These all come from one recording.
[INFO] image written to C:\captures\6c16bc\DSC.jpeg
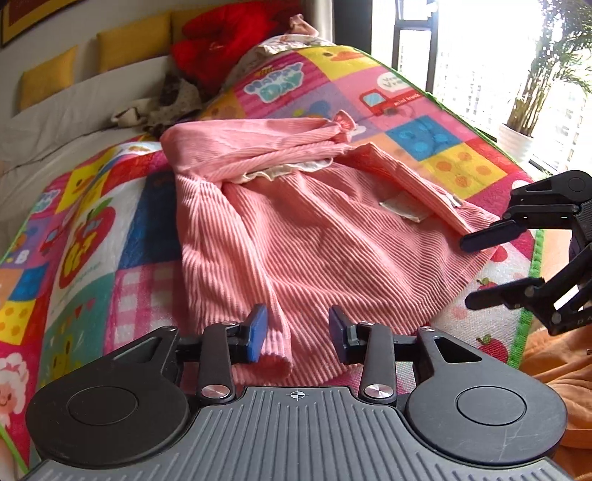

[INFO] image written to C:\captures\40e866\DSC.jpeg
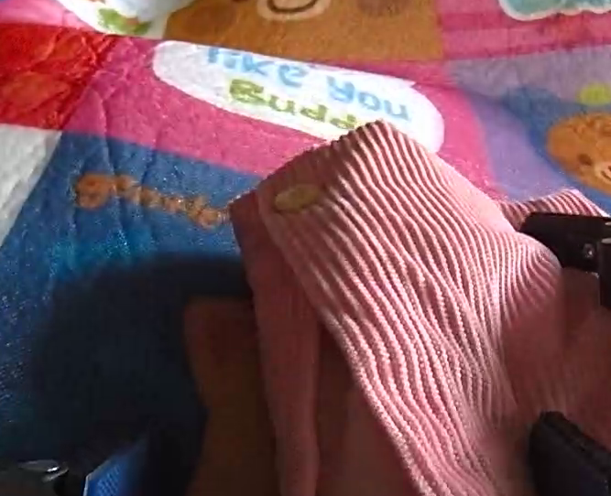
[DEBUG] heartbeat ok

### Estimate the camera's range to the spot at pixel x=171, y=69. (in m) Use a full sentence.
The z-distance from the camera to the spot at pixel x=171, y=69 is 0.304 meters.

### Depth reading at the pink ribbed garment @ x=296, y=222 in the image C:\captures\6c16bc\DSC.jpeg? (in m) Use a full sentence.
Relative to the camera, the pink ribbed garment @ x=296, y=222 in the image C:\captures\6c16bc\DSC.jpeg sits at a depth of 0.256 meters.

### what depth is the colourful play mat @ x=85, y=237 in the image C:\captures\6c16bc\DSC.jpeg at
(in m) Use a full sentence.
The scene depth at the colourful play mat @ x=85, y=237 in the image C:\captures\6c16bc\DSC.jpeg is 0.278 meters.

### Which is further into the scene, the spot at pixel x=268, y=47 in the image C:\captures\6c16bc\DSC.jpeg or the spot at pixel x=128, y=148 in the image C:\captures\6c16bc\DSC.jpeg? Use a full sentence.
Seen from the camera, of the spot at pixel x=268, y=47 in the image C:\captures\6c16bc\DSC.jpeg and the spot at pixel x=128, y=148 in the image C:\captures\6c16bc\DSC.jpeg the further one is the spot at pixel x=268, y=47 in the image C:\captures\6c16bc\DSC.jpeg.

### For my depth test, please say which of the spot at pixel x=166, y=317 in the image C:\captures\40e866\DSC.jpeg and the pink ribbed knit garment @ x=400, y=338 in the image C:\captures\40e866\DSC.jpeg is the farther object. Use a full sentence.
Given the spot at pixel x=166, y=317 in the image C:\captures\40e866\DSC.jpeg and the pink ribbed knit garment @ x=400, y=338 in the image C:\captures\40e866\DSC.jpeg, the farther one from the lens is the spot at pixel x=166, y=317 in the image C:\captures\40e866\DSC.jpeg.

